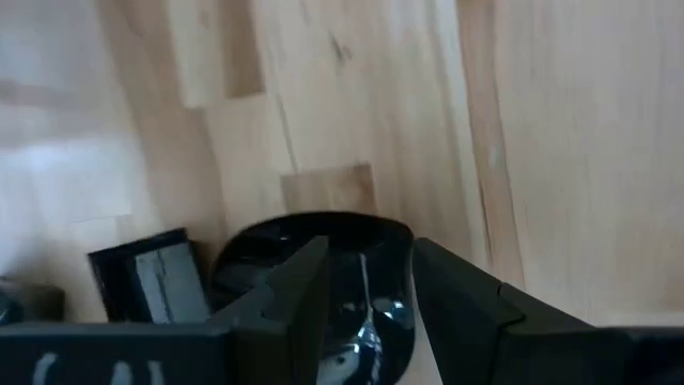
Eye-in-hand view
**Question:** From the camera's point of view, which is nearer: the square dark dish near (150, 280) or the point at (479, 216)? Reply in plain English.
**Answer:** Measured from the camera, the closer of the square dark dish near (150, 280) and the point at (479, 216) is the point at (479, 216).

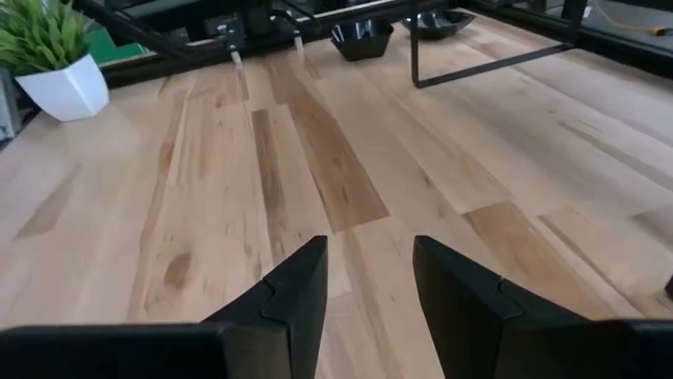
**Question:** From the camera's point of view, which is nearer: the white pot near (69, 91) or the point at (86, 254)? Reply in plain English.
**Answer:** Measured from the camera, the closer of the white pot near (69, 91) and the point at (86, 254) is the point at (86, 254).

